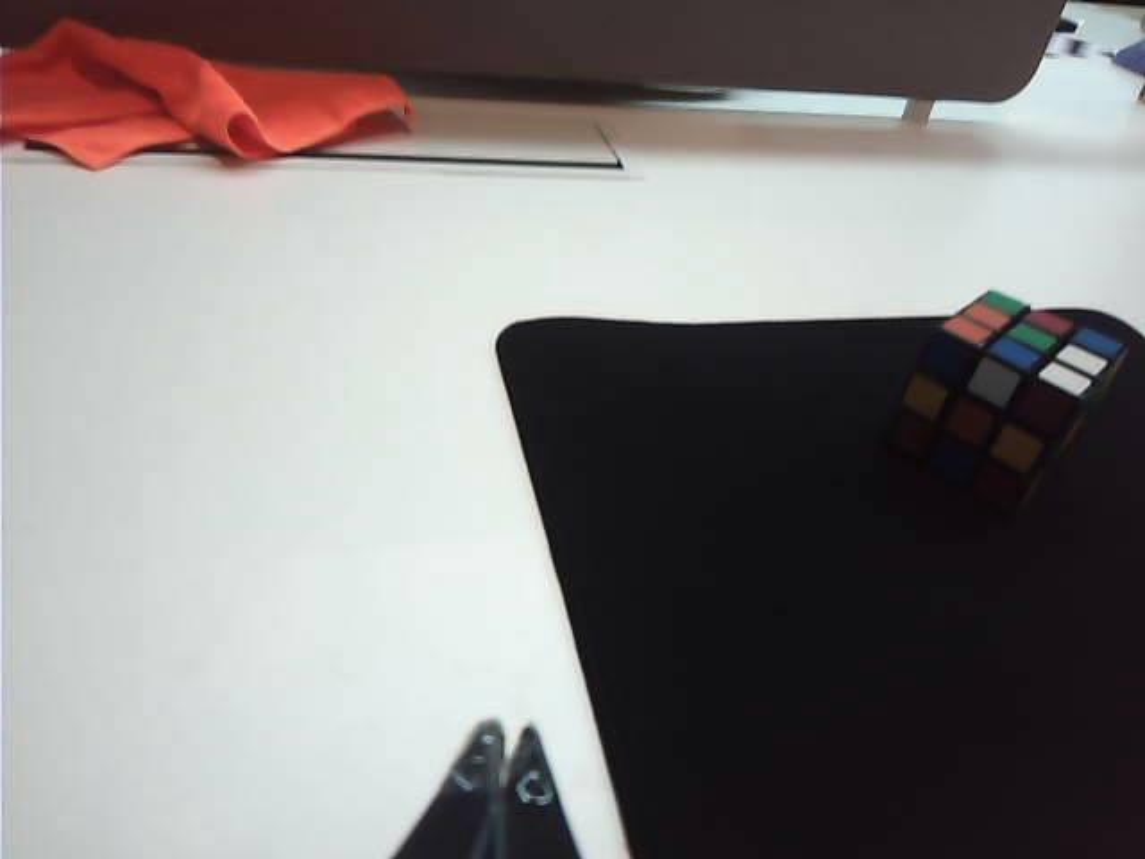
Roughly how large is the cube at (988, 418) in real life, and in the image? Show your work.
Actual size ≈ 7.7 cm
Opposite edges: (955, 483), (1045, 312)
Apparent size = √((1045 − 955)² + (483 − 312)²) = 193 px
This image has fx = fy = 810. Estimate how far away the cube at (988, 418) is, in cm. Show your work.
Distance from the camera = focal length × actual size / apparent size = 810 × 7.7 / 193 = 32.3 cm
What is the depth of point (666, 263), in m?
0.465
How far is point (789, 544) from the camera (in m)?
0.292
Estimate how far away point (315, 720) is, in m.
0.223
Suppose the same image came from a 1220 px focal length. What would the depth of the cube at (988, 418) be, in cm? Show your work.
Distance from the camera = focal length × actual size / apparent size = 1220 × 7.7 / 193 = 48.7 cm
